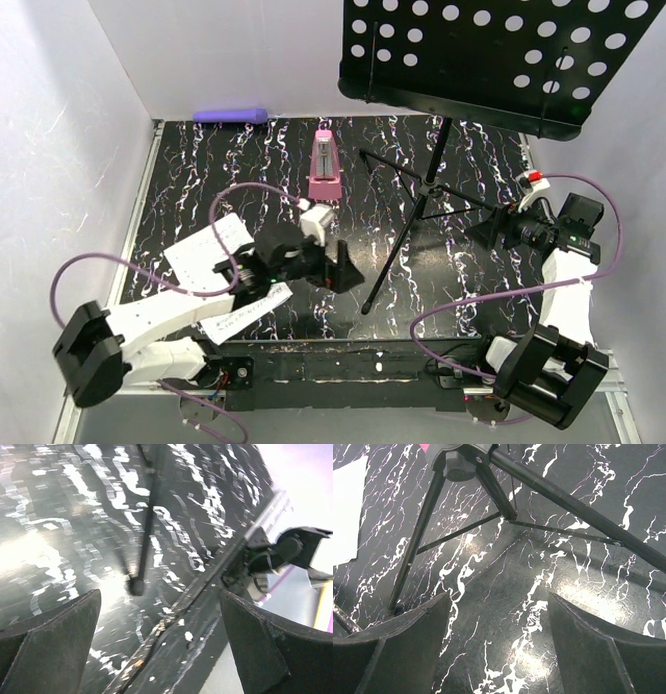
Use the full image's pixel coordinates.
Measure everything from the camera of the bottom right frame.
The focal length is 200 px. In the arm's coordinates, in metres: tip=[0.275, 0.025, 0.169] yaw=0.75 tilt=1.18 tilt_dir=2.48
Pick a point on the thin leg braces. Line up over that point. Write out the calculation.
Thin leg braces: pixel (561, 531)
Spot straight below the gripper: (536, 614)
Gap right in the picture: about 0.044 m
Gap up in the picture: about 0.120 m
Picture right, in the arm's axes = (cos(yaw), sin(yaw)) = (cos(0.75), sin(0.75)) = (0.732, 0.682)
Picture up, in the arm's axes = (-sin(yaw), cos(yaw)) = (-0.682, 0.732)
Move = gap right * picture right + gap up * picture up = 0.044 * (0.732, 0.682) + 0.120 * (-0.682, 0.732) = (-0.050, 0.118) m
New position = tip + move = (0.275, 0.025) + (-0.050, 0.118) = (0.225, 0.143) m
Length of the move = sqrt((-0.050)^2 + 0.118^2) = 0.128 m
Lined up already (within 0.02 m)? 0.128 >= 0.02, so no
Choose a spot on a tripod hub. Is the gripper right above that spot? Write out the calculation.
Tripod hub: pixel (457, 459)
Spot straight below the gripper: (536, 614)
Gap right in the picture: about -0.024 m
Gap up in the picture: about 0.107 m
Picture right, in the arm's axes = (cos(yaw), sin(yaw)) = (cos(0.75), sin(0.75)) = (0.732, 0.682)
Picture up, in the arm's axes = (-sin(yaw), cos(yaw)) = (-0.682, 0.732)
Move = gap right * picture right + gap up * picture up = -0.024 * (0.732, 0.682) + 0.107 * (-0.682, 0.732) = (-0.091, 0.062) m
New position = tip + move = (0.275, 0.025) + (-0.091, 0.062) = (0.184, 0.087) m
Length of the move = sqrt((-0.091)^2 + 0.062^2) = 0.110 m
Lined up (within 0.02 m)? 0.110 >= 0.02, so no
